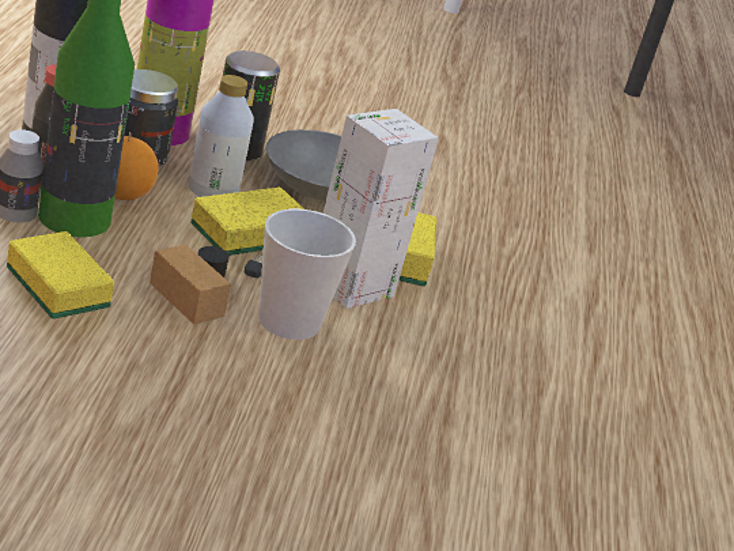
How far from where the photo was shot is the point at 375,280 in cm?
140.5

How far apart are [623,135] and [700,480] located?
0.82 metres

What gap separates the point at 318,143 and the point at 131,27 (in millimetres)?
417

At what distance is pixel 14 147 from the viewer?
4.460 feet

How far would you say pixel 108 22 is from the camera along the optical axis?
4.265 feet

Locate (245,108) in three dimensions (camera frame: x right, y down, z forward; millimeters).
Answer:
(-136, -187, 1496)

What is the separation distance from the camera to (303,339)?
1.33 meters

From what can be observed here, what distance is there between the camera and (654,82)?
2.23m

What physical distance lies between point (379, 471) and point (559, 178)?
0.74 m

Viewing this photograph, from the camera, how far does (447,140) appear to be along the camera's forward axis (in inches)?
71.90

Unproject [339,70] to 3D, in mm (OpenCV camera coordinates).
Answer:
(-41, -301, 1954)

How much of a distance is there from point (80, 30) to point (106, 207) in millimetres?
194

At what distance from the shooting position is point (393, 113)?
4.494 feet

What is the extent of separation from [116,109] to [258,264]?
8.63 inches

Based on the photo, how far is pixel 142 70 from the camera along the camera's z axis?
155.0cm

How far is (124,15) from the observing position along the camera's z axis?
194.2cm

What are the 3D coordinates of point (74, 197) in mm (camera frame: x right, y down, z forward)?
(-300, -80, 1373)
